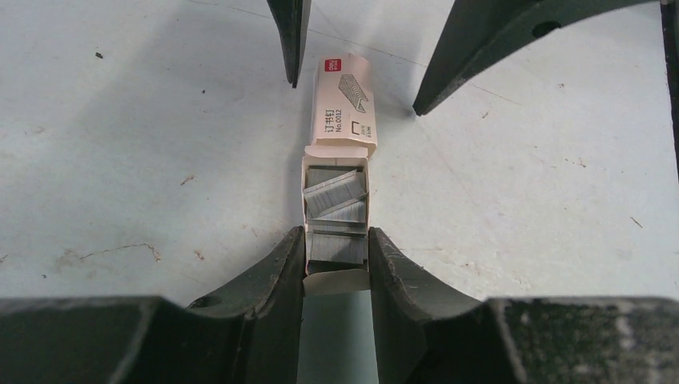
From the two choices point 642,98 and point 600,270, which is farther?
point 642,98

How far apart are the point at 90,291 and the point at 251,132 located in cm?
9.7

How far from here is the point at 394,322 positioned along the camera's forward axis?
71mm

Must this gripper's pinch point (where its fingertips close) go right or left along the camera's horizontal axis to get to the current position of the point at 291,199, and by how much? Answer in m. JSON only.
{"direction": "left", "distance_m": 0.022}

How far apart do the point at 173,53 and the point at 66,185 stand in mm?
90

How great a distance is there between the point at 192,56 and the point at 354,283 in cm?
15.5

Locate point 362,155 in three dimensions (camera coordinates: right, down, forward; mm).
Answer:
(9, -17, 154)

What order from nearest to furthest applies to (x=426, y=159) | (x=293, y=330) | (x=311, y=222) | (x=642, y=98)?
(x=293, y=330), (x=311, y=222), (x=426, y=159), (x=642, y=98)

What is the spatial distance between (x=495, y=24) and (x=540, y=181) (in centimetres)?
9.8

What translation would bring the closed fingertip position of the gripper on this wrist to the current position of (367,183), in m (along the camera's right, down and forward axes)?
(0.013, -0.022, 0.001)

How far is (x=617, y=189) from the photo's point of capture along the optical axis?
0.610ft

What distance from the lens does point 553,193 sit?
18.0 cm

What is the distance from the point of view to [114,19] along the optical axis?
0.199m

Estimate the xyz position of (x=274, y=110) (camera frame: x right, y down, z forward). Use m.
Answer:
(-0.036, -0.044, 0.183)

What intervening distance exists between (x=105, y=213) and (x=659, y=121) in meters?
0.312

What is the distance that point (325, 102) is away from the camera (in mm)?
162

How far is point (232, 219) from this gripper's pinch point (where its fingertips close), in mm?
48

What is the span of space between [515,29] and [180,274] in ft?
0.515

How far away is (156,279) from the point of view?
5.52 inches

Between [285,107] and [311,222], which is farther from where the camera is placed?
[285,107]

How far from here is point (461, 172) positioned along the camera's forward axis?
0.179 m

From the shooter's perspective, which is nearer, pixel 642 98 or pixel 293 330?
pixel 293 330

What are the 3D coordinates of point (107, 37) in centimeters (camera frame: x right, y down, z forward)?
(-13.2, -8.8, 19.3)

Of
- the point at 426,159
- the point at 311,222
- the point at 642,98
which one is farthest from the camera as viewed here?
the point at 642,98

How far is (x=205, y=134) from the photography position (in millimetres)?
173

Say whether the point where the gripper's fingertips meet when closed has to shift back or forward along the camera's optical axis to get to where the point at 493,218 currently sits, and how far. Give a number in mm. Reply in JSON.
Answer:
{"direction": "forward", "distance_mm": 20}

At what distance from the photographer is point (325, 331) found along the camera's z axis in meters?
0.139
